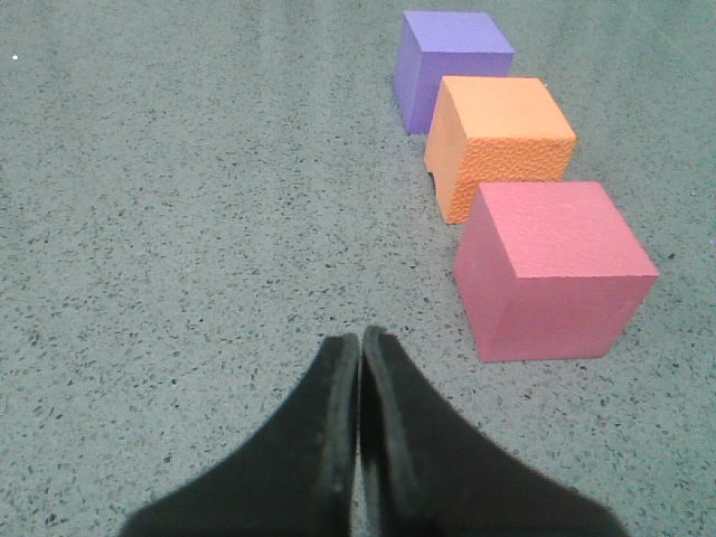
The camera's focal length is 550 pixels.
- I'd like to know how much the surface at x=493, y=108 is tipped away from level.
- 0 degrees
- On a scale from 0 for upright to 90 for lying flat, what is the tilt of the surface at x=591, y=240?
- 89 degrees
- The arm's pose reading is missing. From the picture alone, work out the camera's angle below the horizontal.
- 47 degrees
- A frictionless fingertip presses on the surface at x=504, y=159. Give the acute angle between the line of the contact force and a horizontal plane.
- 0 degrees
